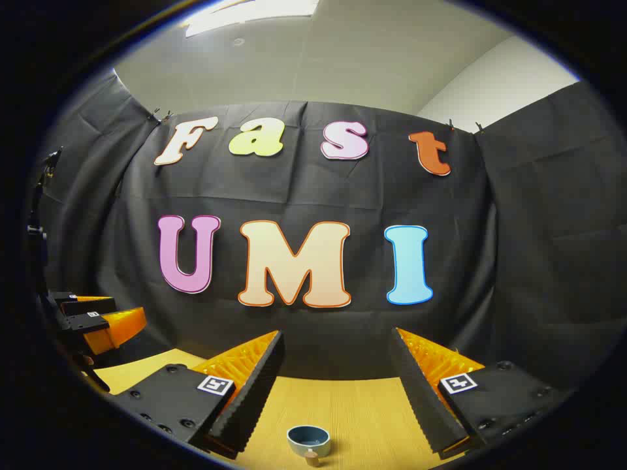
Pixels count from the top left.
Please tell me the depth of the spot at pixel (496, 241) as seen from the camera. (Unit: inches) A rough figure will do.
24 inches
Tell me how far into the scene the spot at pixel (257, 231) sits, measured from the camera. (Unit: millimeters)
660 millimeters
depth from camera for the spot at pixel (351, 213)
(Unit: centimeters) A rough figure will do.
67 centimeters
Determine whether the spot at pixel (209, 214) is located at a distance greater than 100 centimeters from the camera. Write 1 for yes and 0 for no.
0
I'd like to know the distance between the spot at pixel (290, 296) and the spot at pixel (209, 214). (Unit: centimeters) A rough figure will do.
41 centimeters
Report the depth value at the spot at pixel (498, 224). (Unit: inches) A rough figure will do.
25 inches
